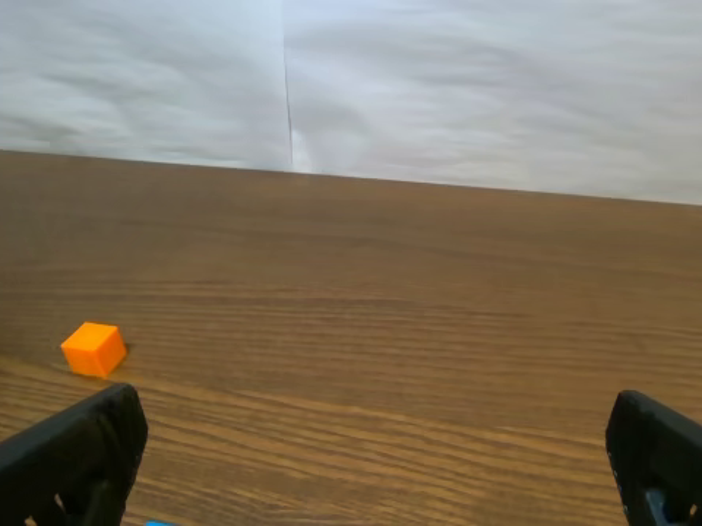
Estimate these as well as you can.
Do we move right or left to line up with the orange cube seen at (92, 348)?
left
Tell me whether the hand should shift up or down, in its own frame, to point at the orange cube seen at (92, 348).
down
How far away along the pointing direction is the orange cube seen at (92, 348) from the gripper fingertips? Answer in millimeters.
187 mm
